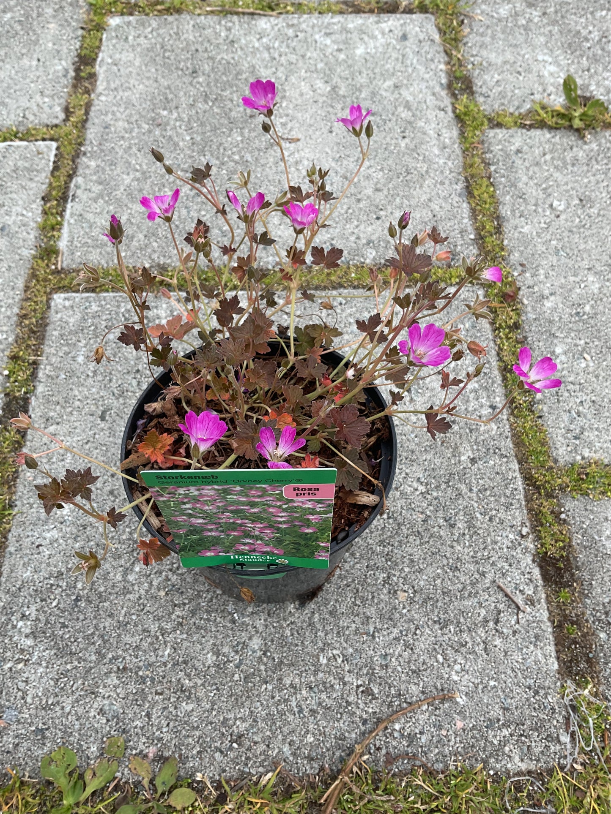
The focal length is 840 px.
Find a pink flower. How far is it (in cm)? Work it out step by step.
Location: (426, 345)
Opposite edges: (401, 339), (450, 356)
Span in the image = √((450 - 401)² + (356 - 339)²) = 52 px
Actual span ≈ 3.0 cm
Depth = focal length · actual span / span in the image = 840 · 3.0 / 52 = 48.5 cm
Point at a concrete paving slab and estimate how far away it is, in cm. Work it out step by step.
Location: (219, 129)
Opposite edges: (89, 135), (450, 119)
Span in the image = √((450 - 89)² + (135 - 119)²) = 361 px
Actual span ≈ 39.7 cm
Depth = focal length · actual span / span in the image = 840 · 39.7 / 361 = 92.4 cm
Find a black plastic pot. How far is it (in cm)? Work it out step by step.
Location: (275, 575)
Opposite edges: (123, 484), (360, 533)
Span in the image = √((360 - 123)² + (533 - 484)²) = 242 px
Actual span ≈ 17.4 cm
Depth = focal length · actual span / span in the image = 840 · 17.4 / 242 = 60.4 cm
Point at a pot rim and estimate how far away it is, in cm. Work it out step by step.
Location: (269, 567)
Opposite edges: (121, 460), (392, 479)
Span in the image = √((392 - 121)² + (479 - 460)²) = 272 px
Actual span ≈ 19.3 cm
Depth = focal length · actual span / span in the image = 840 · 19.3 / 272 = 59.6 cm
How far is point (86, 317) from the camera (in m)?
0.79
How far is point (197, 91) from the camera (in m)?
0.93
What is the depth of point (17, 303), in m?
0.79
